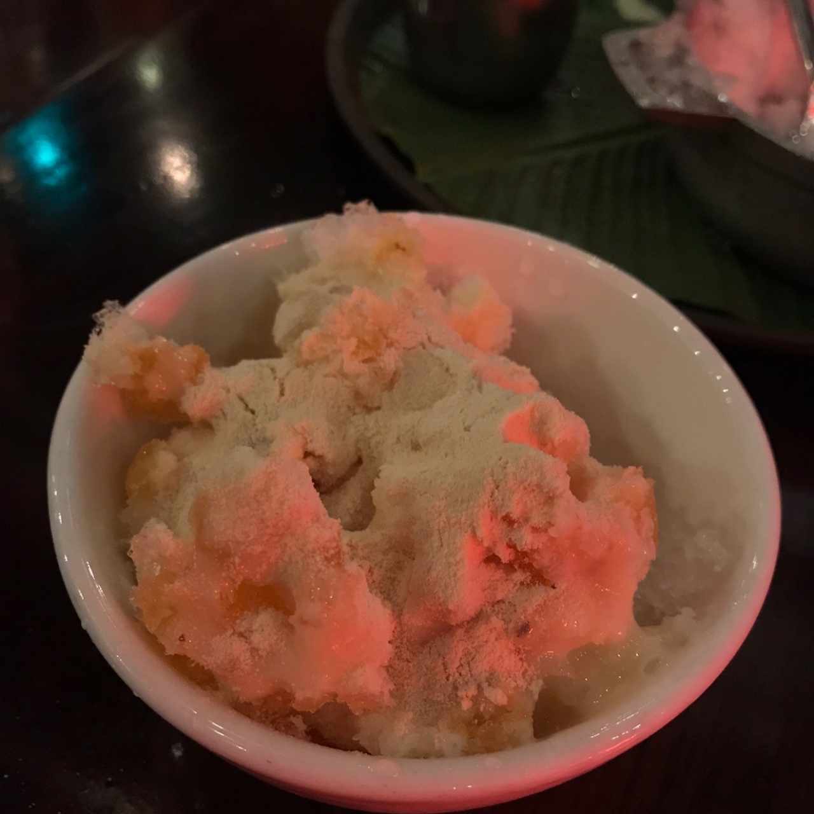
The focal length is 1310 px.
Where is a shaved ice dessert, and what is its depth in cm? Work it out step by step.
Position in the image: (381, 514)
Edge pixels: (109, 306), (613, 692)
Size in pixels = √((613 - 109)² + (692 - 306)²) = 635 px
Real size ≈ 9.5 cm
Distance from the camera = focal length × real size / size in pixels = 1310 × 9.5 / 635 = 19.6 cm
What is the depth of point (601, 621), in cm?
19.6
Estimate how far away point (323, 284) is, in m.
0.23
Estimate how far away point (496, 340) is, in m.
0.24
